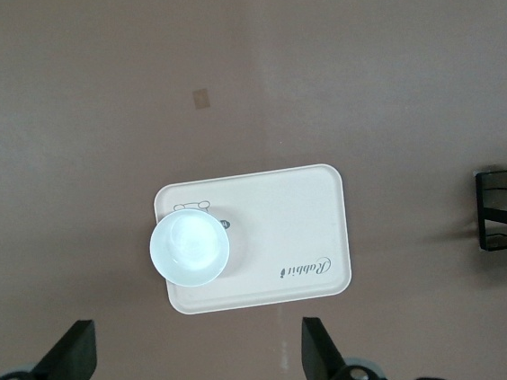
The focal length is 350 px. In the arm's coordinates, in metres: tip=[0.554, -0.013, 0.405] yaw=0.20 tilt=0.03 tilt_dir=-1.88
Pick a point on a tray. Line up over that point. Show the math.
Tray: pixel (291, 243)
Spot straight below the gripper: (219, 203)
Offset right in the picture ≈ 0.118 m
Offset up in the picture ≈ -0.068 m
Picture right, in the arm's axes = (cos(yaw), sin(yaw)) = (cos(0.20), sin(0.20)) = (0.980, 0.199)
Picture up, in the arm's axes = (-sin(yaw), cos(yaw)) = (-0.199, 0.980)
Move = offset right × picture right + offset up × picture up = 0.118 × (0.980, 0.199) + (-0.068) × (-0.199, 0.980) = (0.129, -0.043) m
New position = tip + move = (0.554, -0.013) + (0.129, -0.043) = (0.683, -0.056) m
Distance to move = √(0.129² + (-0.043)²) = 0.136 m
Already lined up (within 0.02 m)? 0.136 ≥ 0.02, so no
